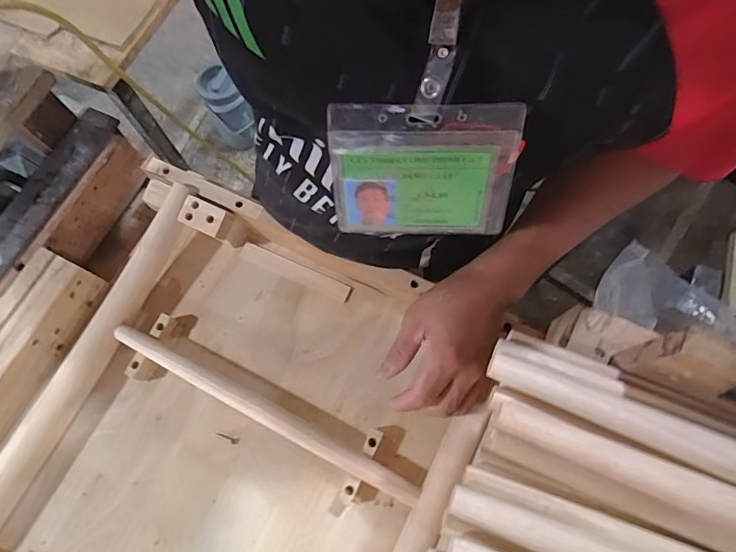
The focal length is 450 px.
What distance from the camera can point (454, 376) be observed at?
15.99 inches

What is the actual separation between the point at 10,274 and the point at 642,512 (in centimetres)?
65.4

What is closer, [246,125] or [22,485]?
[22,485]

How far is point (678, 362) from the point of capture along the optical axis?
0.296 meters

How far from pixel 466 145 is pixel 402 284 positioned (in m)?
0.285

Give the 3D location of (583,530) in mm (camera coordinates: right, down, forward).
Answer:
(133, 158, 285)

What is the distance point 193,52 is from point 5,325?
162.0 centimetres

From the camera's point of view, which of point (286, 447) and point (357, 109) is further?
point (286, 447)

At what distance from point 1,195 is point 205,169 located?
1.116 meters

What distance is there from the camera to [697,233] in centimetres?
139.3

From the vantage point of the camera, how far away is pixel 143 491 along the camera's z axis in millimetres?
498

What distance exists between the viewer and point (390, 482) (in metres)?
0.467

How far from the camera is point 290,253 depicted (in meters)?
0.587

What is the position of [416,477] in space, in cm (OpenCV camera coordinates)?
(5.1, 22.0, 49.2)

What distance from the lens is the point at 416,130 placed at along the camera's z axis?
237 mm

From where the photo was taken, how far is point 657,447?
0.959ft

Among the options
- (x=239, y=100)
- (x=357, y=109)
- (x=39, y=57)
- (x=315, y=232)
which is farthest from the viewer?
(x=239, y=100)

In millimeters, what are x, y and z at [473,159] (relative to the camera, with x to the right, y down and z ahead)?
(57, -64, 247)

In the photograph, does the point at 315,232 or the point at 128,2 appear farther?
the point at 128,2

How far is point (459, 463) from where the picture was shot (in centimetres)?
44.7

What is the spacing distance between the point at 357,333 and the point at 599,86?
0.387 meters

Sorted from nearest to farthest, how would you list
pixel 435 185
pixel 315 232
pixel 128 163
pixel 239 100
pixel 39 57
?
1. pixel 435 185
2. pixel 315 232
3. pixel 128 163
4. pixel 39 57
5. pixel 239 100

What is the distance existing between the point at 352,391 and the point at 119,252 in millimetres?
379
